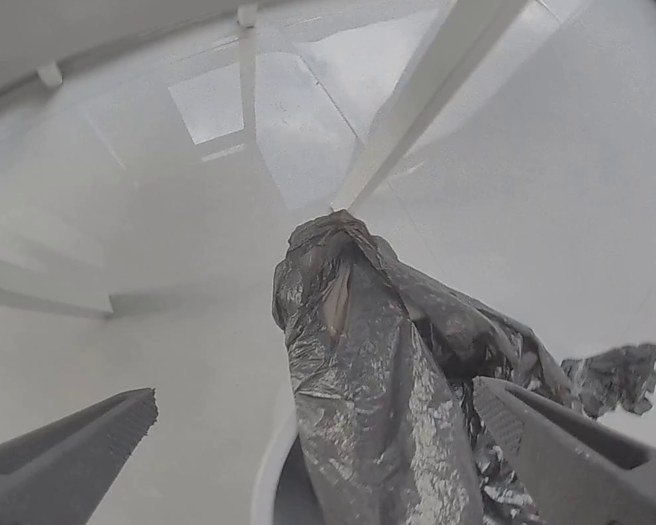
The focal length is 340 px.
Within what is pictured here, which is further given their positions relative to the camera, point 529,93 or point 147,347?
point 529,93

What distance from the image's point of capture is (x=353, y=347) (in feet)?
0.57

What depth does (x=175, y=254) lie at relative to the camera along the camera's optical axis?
0.40m

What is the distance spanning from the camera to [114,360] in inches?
14.34

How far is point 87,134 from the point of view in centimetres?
39.6

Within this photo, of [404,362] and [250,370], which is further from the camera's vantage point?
[250,370]

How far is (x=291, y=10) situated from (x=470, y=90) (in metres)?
0.36

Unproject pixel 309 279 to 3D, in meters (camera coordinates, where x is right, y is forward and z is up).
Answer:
(-0.010, 0.184, -0.009)

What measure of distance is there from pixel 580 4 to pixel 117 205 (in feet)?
4.61

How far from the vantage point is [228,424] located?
1.255ft

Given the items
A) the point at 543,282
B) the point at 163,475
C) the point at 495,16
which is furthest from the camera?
the point at 543,282

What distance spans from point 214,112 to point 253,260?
0.22 metres

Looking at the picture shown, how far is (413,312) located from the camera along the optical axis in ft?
0.58

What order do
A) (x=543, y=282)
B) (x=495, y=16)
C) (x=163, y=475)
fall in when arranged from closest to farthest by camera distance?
1. (x=495, y=16)
2. (x=163, y=475)
3. (x=543, y=282)

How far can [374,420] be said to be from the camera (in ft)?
0.54

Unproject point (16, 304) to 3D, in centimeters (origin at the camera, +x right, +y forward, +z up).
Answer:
(-24.1, 20.8, -4.1)

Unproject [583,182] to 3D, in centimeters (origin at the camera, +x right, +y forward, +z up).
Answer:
(50.7, 58.0, 14.4)

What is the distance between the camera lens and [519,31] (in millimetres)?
648

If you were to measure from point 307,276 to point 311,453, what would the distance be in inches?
3.61

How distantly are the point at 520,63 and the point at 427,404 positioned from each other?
762 millimetres

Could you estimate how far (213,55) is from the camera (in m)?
0.46

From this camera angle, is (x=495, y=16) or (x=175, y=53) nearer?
(x=495, y=16)

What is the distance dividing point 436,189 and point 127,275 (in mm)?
443
